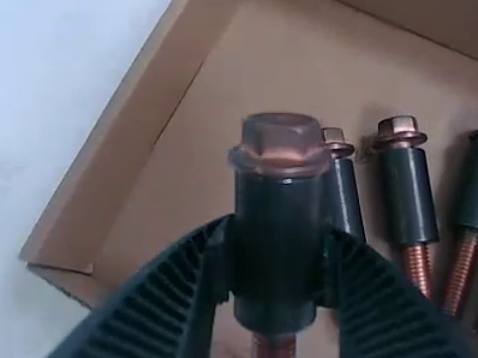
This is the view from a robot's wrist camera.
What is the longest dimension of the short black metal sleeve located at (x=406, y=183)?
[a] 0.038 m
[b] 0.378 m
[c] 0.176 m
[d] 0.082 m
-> [a] 0.038 m
